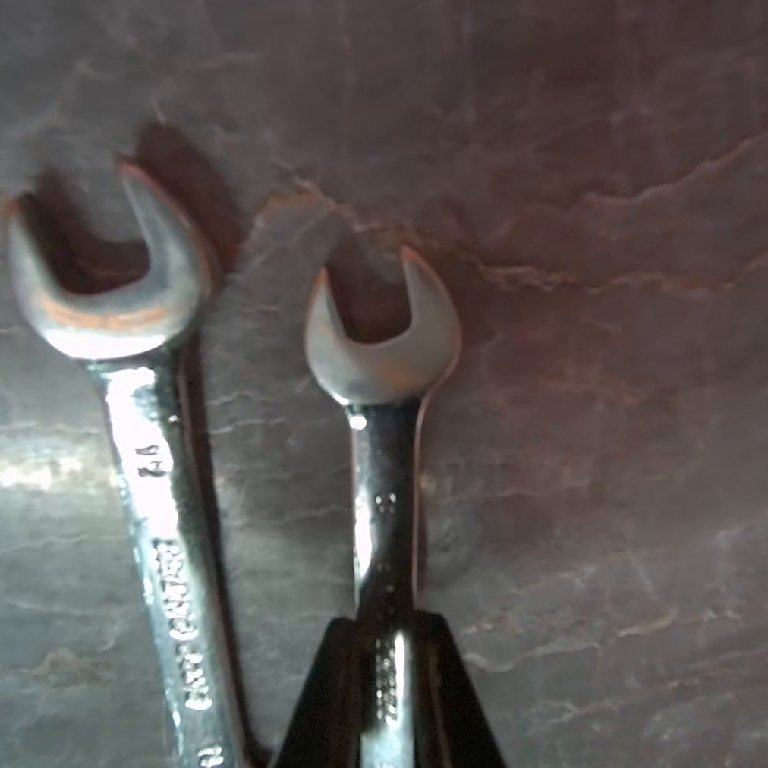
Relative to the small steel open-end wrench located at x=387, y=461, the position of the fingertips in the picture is lower.
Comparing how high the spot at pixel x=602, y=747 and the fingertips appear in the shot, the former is lower.
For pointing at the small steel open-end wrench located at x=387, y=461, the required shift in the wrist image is up.
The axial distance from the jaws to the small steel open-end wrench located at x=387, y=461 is 9 millimeters.
